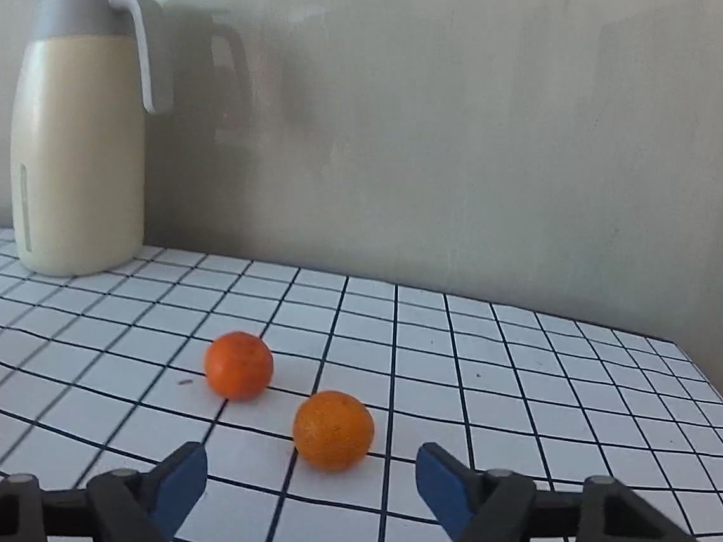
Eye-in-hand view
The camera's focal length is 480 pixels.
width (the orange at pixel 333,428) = 0.04 m.
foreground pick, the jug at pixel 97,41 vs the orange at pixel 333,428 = The orange.
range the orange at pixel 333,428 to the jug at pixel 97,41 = 0.36 m.
